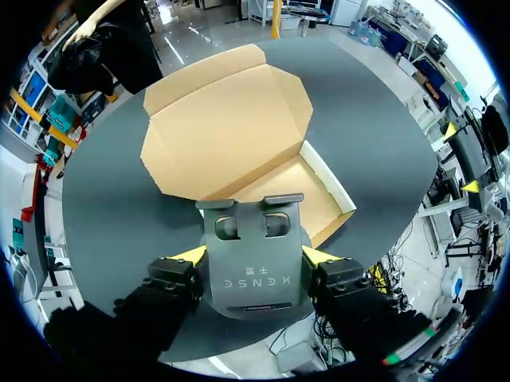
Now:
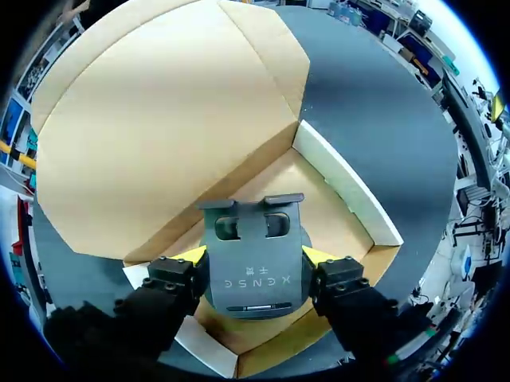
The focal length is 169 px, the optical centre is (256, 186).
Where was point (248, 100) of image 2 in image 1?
[281, 129]
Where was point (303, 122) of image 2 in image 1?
[305, 141]
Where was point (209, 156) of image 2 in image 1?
[262, 152]
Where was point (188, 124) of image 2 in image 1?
[255, 136]
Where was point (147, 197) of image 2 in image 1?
[229, 165]
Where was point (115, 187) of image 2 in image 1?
[213, 157]
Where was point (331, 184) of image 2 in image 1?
[317, 175]
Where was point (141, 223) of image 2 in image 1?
[222, 178]
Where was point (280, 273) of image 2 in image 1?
moved
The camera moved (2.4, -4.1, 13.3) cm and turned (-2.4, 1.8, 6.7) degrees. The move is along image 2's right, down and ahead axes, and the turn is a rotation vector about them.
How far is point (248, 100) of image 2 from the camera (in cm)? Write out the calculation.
Match in image 1: (281, 129)
Lens distortion: too large to triangulate
Depth ≈ 10.1 cm
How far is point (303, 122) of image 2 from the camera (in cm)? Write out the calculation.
Match in image 1: (305, 141)
Lens distortion: too large to triangulate
Depth ≈ 12.3 cm
